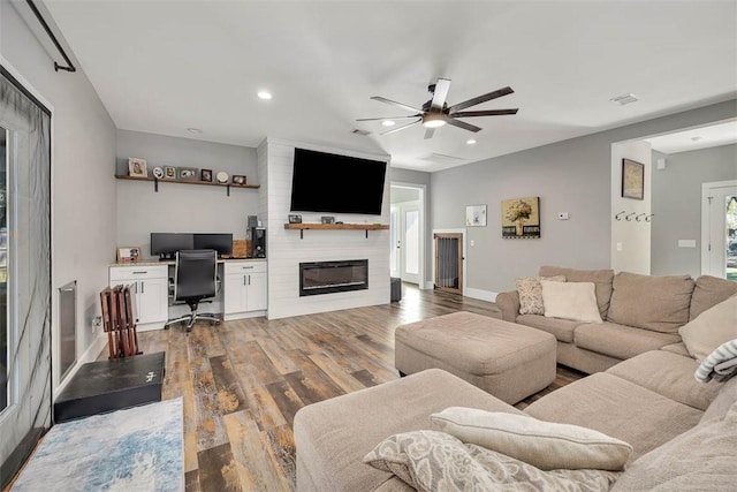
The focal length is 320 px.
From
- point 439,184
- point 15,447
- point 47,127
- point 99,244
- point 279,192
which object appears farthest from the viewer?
point 439,184

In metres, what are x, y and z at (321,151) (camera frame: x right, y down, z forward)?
(-0.73, -1.48, 5.00)

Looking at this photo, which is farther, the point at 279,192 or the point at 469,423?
the point at 279,192

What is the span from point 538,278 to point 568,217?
197 cm

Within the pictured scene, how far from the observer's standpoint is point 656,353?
6.93ft

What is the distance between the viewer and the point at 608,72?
2809mm

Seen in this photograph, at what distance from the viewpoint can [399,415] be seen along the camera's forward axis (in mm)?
1304

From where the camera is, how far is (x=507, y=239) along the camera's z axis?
5.73 metres

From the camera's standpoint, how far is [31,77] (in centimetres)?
188

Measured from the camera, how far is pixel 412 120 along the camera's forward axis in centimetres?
392

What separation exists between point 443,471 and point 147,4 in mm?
2845

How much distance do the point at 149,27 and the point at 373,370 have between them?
3.16 meters

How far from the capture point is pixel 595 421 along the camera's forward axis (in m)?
1.35

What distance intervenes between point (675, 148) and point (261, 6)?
6426 millimetres

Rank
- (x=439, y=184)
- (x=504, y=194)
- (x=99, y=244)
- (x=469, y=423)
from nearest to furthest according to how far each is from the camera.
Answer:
(x=469, y=423) < (x=99, y=244) < (x=504, y=194) < (x=439, y=184)

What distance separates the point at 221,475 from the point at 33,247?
5.69ft

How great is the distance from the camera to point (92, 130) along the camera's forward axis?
10.3ft

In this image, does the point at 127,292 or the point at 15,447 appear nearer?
the point at 15,447

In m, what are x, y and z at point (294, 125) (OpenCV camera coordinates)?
(-0.96, -1.56, 4.12)

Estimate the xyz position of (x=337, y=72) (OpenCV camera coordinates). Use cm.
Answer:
(-27, -152, 279)

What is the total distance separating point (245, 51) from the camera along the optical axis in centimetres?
248

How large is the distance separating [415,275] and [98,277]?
6.15 meters

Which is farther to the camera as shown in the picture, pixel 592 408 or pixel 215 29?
pixel 215 29
